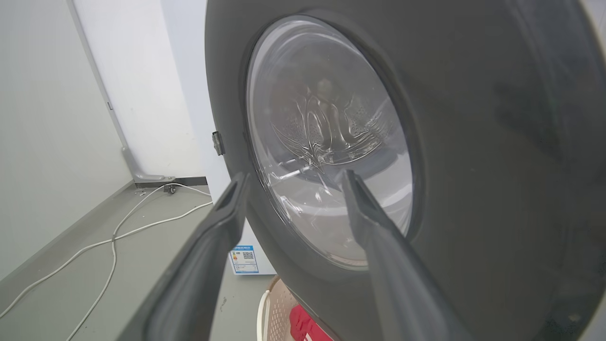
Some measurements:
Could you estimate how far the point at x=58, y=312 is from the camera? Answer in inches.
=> 24.3 inches
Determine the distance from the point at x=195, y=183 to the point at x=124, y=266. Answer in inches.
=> 20.4 inches
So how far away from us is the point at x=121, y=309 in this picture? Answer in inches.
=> 24.5 inches
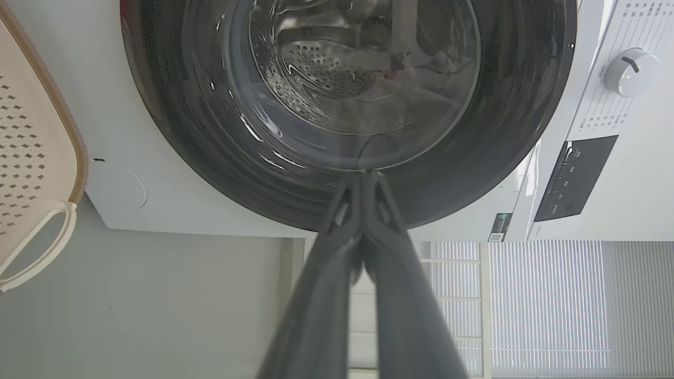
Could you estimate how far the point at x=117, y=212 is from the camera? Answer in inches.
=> 24.1 inches
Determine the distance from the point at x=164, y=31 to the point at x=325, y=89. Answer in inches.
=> 7.9 inches
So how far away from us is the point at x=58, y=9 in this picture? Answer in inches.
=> 15.7 inches
